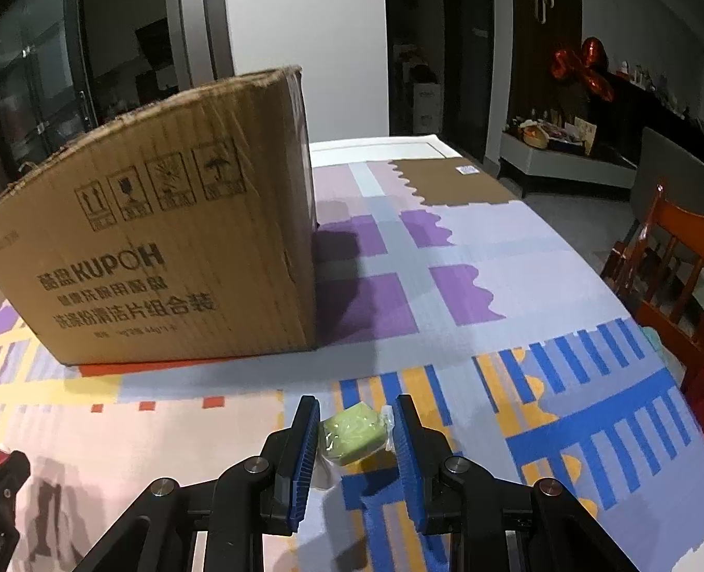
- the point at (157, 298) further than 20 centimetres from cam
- no
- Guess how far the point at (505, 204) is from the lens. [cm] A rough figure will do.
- 33 centimetres
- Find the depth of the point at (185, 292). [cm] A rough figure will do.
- 15 centimetres
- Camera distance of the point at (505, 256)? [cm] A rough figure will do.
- 25 centimetres
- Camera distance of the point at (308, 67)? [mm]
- 1027 millimetres
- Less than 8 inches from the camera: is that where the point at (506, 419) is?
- yes
